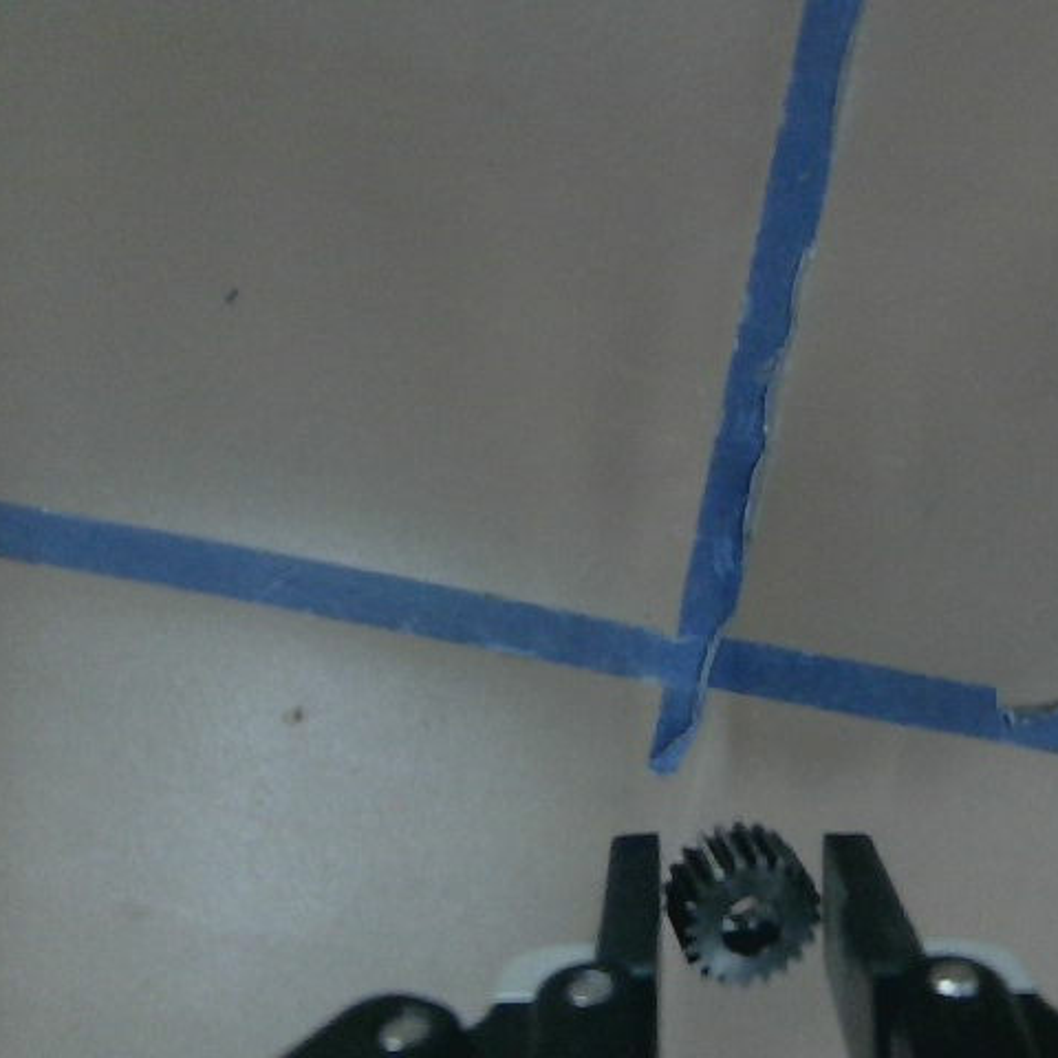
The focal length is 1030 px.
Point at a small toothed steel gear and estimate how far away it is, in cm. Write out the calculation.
Location: (741, 898)
Edges: (707, 836), (774, 970)
Apparent size = sqrt((774 - 707)**2 + (970 - 836)**2) = 150 px
True size ~ 2.3 cm
Depth = focal length * true size / apparent size = 1030 * 2.3 / 150 = 15.8 cm
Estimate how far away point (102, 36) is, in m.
0.172
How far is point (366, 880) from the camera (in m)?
0.194
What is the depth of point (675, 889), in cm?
16.4
